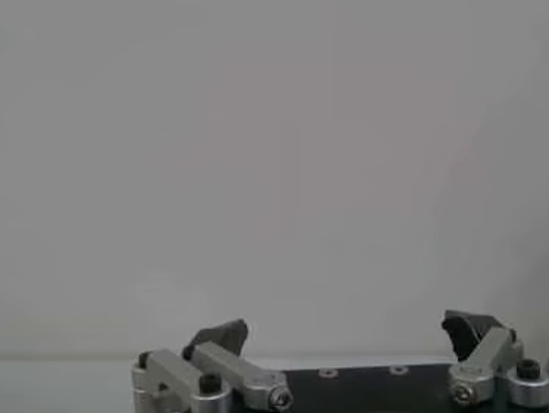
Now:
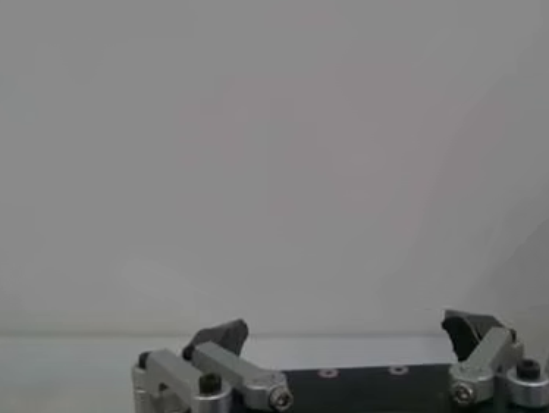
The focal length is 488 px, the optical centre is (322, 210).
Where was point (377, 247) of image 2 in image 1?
[391, 269]
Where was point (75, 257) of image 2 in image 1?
[88, 283]
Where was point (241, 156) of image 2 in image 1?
[253, 180]
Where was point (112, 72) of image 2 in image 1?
[124, 99]
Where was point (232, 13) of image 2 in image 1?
[243, 39]
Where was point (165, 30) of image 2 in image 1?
[176, 56]
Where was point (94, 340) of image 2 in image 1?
[107, 365]
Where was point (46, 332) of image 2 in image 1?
[59, 358]
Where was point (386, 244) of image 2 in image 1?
[400, 266]
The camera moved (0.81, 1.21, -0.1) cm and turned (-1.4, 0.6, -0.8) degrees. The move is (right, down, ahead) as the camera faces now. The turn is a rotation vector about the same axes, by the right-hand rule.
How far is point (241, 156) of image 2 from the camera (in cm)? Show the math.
Match in image 1: (253, 180)
Lens distortion: small
Without the rotation = (253, 180) rotated by (1.4, -0.6, 0.8) degrees = (248, 167)
Parallax in y = 167 - 156 = 11 px
Pixels from centre = 167 - 210 = -43 px
Depth = (focal length · move down - pixels from centre · move ahead) / parallax = (488 · 1.21 - (-43) · (-0.1)) / 11 = (590.48 - 4.3) / 11 = 586.18 / 11 = 53.3 cm
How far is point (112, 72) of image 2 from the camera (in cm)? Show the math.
Match in image 1: (124, 99)
Lens distortion: small
Without the rotation = (124, 99) rotated by (1.4, -0.6, 0.8) degrees = (118, 83)
Parallax in y = 83 - 72 = 11 px
Pixels from centre = 83 - 210 = -127 px
Depth = (focal length · move down - pixels from centre · move ahead) / parallax = (488 · 1.21 - (-127) · (-0.1)) / 11 = (590.48 - 12.7) / 11 = 577.78 / 11 = 52.5 cm
